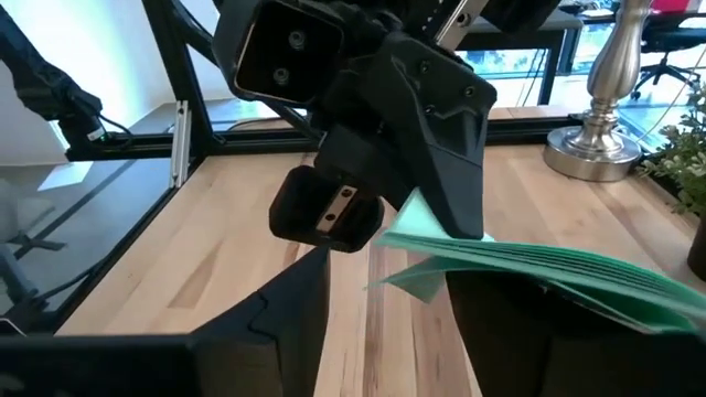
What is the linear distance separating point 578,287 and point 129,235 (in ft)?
1.752

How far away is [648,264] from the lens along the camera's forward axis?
37.8 cm

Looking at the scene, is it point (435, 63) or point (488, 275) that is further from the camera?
point (435, 63)

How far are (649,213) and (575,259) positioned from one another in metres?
0.497

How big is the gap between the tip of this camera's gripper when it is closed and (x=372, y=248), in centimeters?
32.0

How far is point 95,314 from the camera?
0.367 m

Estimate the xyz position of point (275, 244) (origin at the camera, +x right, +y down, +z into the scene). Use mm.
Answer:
(-105, 56, 443)

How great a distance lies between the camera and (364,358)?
31.0 cm

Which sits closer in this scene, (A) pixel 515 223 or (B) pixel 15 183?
(A) pixel 515 223

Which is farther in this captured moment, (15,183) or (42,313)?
(15,183)

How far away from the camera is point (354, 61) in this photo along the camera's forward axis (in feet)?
0.504

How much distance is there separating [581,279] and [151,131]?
81.3cm

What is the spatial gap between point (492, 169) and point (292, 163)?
33.0 cm

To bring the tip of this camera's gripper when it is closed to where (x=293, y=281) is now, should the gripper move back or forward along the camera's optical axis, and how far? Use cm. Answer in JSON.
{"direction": "back", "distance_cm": 3.0}

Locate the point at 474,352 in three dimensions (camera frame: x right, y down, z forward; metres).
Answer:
(0.028, 0.037, 0.086)

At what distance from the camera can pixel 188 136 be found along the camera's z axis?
0.605 meters

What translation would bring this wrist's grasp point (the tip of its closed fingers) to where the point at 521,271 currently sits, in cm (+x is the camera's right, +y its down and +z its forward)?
(2.3, -0.3, -3.4)

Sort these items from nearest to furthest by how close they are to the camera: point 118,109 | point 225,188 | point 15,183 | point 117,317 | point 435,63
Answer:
point 435,63, point 117,317, point 225,188, point 15,183, point 118,109

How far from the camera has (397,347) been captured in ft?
1.037

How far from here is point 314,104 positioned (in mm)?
171

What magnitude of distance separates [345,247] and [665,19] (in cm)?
258.1

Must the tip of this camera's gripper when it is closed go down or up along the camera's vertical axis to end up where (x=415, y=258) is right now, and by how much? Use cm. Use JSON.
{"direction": "down", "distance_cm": 4.9}

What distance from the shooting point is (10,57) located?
58.6 centimetres

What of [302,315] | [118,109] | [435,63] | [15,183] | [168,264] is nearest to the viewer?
[302,315]

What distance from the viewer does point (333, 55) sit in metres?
0.159

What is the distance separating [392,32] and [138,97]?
3584 mm

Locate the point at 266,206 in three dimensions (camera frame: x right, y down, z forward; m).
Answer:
(-0.134, 0.011, 0.514)
